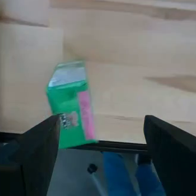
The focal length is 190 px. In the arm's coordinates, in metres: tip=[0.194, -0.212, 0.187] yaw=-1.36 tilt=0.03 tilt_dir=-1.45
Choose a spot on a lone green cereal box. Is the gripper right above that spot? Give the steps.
Lone green cereal box: at (70, 103)
Going straight down, the gripper lands at: (90, 58)
Gap right in the image ~ -0.025 m
Gap up in the image ~ -0.022 m
Image right, in the arm's axes = (cos(yaw), sin(yaw)) = (cos(-1.36), sin(-1.36)) = (0.209, -0.978)
Image up, in the arm's axes = (-sin(yaw), cos(yaw)) = (0.978, 0.209)
Move = gap right * image right + gap up * image up = -0.025 * (0.209, -0.978) + (-0.022) * (0.978, 0.209) = (-0.027, 0.020) m
Goal = tip + move = (0.194, -0.212) + (-0.027, 0.020) = (0.167, -0.192) m
Distance to move = sqrt((-0.027)**2 + 0.020**2) = 0.034 m
Lined up (within 0.02 m)? 0.034 >= 0.02, so no
